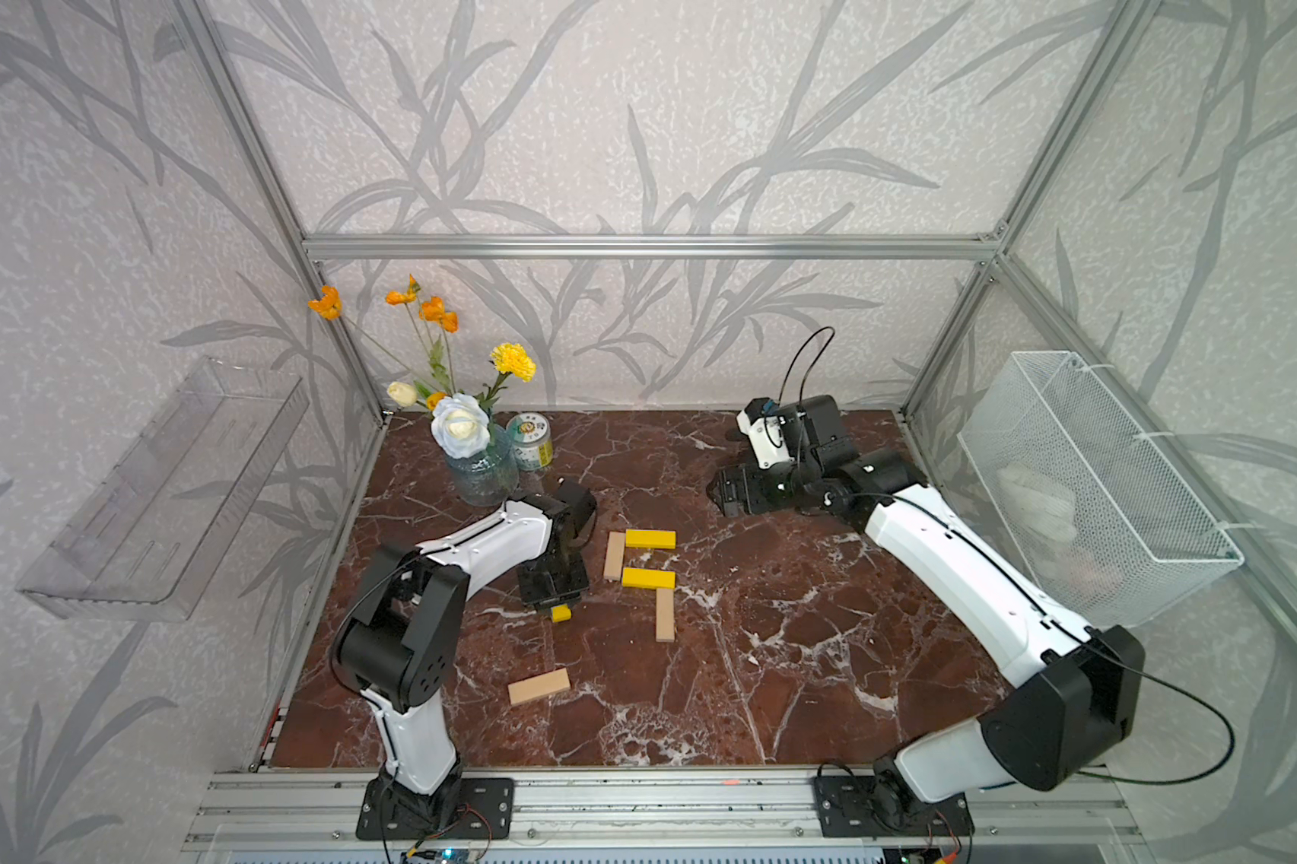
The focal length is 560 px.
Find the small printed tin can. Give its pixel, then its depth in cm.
(529, 434), 107.6 cm
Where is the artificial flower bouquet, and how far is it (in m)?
(462, 427), 0.756 m
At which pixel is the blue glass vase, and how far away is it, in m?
(476, 480), 1.086 m
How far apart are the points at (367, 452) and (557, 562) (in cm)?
67.2
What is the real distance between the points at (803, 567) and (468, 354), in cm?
78.0
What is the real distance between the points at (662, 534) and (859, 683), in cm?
39.2
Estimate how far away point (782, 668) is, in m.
0.876
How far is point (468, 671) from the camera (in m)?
0.875
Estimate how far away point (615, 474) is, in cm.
112.7
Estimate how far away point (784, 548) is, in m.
1.020
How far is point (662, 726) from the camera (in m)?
0.822
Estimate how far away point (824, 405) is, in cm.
61.2
